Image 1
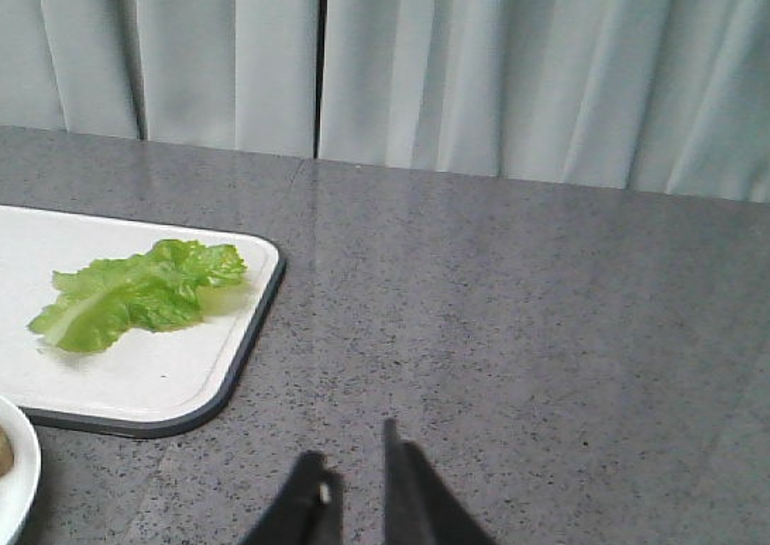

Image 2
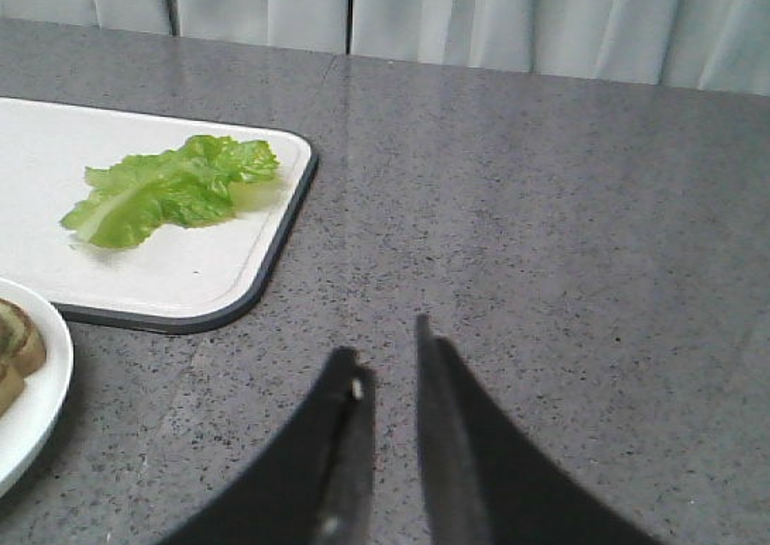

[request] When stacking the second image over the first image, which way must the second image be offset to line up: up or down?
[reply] Down.
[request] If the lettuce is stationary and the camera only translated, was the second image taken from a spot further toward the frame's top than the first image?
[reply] No.
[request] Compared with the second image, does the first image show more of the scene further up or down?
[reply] Up.
